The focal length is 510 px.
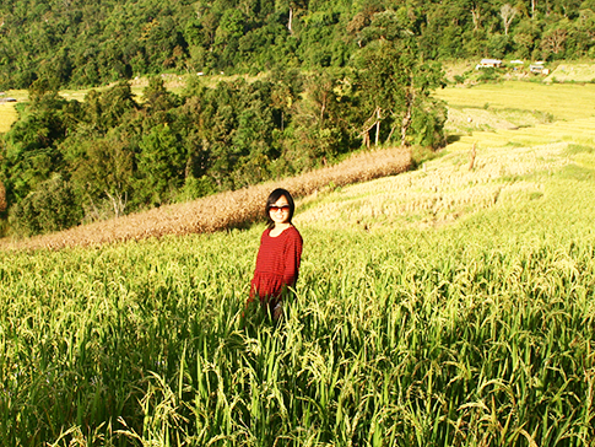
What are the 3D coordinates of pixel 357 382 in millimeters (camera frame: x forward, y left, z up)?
(2171, -254, -672)

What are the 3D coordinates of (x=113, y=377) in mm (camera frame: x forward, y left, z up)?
(2403, 872, -729)

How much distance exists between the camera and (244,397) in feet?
7.51

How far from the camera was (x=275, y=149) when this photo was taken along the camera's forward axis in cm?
5080

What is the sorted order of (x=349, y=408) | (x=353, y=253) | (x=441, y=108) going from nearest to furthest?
(x=349, y=408) < (x=353, y=253) < (x=441, y=108)

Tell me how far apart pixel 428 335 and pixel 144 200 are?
41.3 metres

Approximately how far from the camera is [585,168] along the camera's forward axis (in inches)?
774

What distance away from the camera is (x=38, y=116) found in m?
54.6

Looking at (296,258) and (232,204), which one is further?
(232,204)

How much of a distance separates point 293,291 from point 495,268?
79.4 inches

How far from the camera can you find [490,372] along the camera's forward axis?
240cm

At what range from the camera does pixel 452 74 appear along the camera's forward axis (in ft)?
251

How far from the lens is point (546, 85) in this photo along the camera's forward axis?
6206cm

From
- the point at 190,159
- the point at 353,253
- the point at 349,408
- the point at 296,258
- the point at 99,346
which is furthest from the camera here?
the point at 190,159

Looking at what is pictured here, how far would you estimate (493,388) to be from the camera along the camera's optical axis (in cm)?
234

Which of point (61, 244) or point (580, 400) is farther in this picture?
point (61, 244)

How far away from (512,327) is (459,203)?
46.8ft

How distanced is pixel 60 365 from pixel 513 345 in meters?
2.21

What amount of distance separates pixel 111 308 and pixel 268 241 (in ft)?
3.85

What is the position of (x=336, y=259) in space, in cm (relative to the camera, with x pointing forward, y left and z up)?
(645, -49, -46)

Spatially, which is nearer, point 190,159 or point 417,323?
point 417,323

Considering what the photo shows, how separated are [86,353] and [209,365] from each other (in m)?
0.87

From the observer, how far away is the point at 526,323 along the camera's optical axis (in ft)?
10.0
